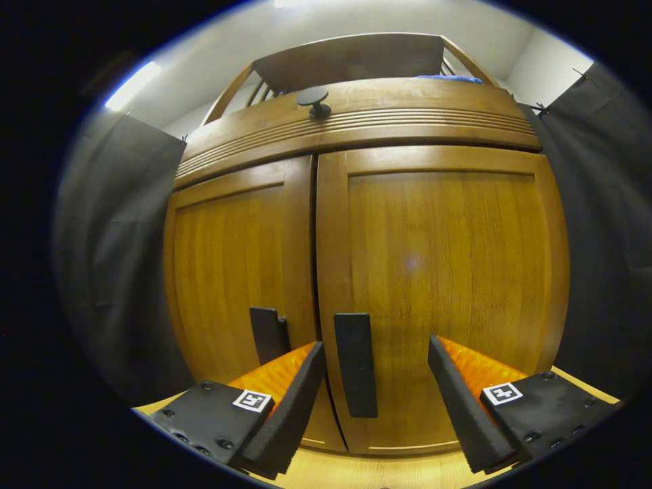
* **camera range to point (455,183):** 180 mm
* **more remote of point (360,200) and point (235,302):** Point (235,302)
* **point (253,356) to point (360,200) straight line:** 256 mm
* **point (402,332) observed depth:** 186 mm
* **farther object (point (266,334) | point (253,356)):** Point (253,356)
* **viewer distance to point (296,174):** 236 mm
